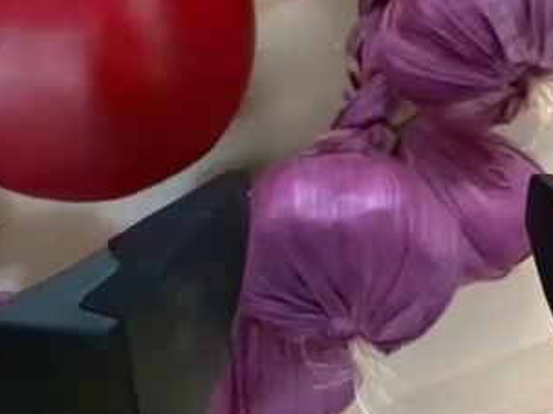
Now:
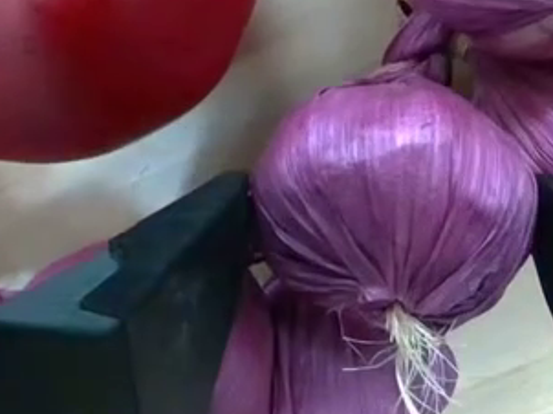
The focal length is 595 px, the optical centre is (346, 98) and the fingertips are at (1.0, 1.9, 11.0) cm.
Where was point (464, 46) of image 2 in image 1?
[400, 118]
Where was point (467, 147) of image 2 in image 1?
[418, 210]
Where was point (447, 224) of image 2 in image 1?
[403, 270]
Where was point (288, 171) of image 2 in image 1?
[276, 224]
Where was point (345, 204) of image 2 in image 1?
[324, 254]
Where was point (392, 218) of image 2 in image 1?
[362, 266]
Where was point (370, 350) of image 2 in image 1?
[330, 372]
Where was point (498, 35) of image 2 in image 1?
[449, 104]
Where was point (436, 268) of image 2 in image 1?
[392, 304]
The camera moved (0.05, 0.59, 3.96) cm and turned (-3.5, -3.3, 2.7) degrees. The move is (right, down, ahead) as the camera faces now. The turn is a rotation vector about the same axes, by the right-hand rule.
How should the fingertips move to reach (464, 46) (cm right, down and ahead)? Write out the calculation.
Same point in image 1: (400, 118)
Lens distortion: small
Corrected for the turn = (400, 118) rotated by (3.5, 3.3, -2.7) degrees = (435, 78)
Shift in y = 78 - 46 = 32 px
Pixels from centre = 78 - 98 = -20 px
Depth = (focal length · move down - pixels from centre · move ahead) / shift = (595 · 0.59 - (-20) · 3.96) / 32 = (351.05 - (-79.2)) / 32 = 430.25 / 32 = 13.4 cm
Right of the camera = (x - centre x) · depth / focal length = (464 - 346) · 13.4 / 595 = 2.7 cm
Down from the camera = (y - centre y) · depth / focal length = (46 - 98) · 13.4 / 595 = -1.2 cm
Offset = (right, down, depth) - fingertips = (2.7, -1.2, 13.4) - (1.0, 1.9, 11.0) = (1.7, -3.1, 2.4) cm
Between the fingers? no
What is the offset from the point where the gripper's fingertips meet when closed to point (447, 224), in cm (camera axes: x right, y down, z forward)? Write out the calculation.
Same point in image 1: (403, 270)
Lens distortion: small
Corrected for the turn = (403, 270) rotated by (3.5, 3.3, -2.7) degrees = (444, 229)
Shift in y = 229 - 224 = 5 px, too small to triangulate
Estimated depth ≈ 9.2 cm
Right of the camera = (x - centre x) · depth / focal length = (447 - 346) · 9.2 / 595 = 1.6 cm
Down from the camera = (y - centre y) · depth / focal length = (224 - 98) · 9.2 / 595 = 1.9 cm
Offset = (right, down, depth) - fingertips = (1.6, 1.9, 9.2) - (1.0, 1.9, 11.0) = (0.6, 0.0, -1.8) cm
Between the fingers? yes
